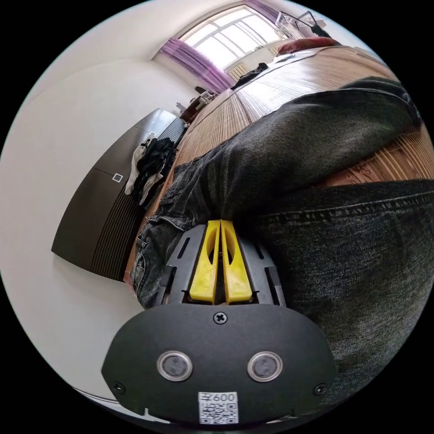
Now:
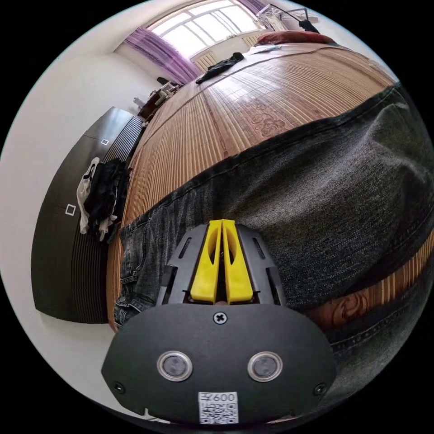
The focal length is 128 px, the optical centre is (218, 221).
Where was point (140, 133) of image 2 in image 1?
[183, 132]
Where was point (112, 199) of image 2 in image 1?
[162, 161]
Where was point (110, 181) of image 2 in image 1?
[162, 150]
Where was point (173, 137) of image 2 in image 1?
[215, 119]
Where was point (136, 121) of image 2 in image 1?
[179, 123]
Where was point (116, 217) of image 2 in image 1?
[162, 176]
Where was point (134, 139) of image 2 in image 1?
[177, 135]
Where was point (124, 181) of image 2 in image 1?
[171, 156]
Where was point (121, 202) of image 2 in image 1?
[168, 168]
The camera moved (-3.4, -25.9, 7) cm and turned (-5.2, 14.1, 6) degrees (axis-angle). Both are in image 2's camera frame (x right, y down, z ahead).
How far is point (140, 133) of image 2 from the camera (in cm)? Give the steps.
In image 1: (183, 132)
Lens distortion: too large to triangulate
Depth ≈ 125.0 cm
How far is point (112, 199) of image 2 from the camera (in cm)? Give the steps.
In image 1: (162, 161)
Lens distortion: too large to triangulate
Depth ≈ 45.9 cm
